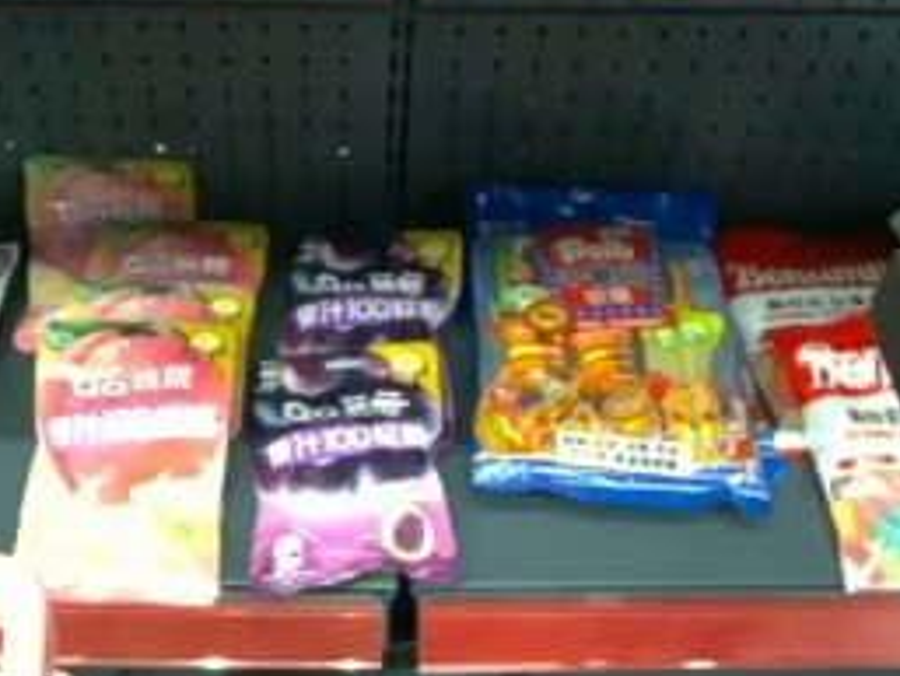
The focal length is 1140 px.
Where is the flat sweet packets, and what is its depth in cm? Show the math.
Location: (355, 404)
Endpoints: (255, 470), (434, 462)
Span in the image = √((434 − 255)² + (470 − 462)²) = 179 px
Physical span ≈ 9.8 cm
Distance = focal length × physical span / span in the image = 1140 × 9.8 / 179 = 62.4 cm
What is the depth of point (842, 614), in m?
0.601
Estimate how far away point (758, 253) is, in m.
0.755
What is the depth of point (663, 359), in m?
0.664
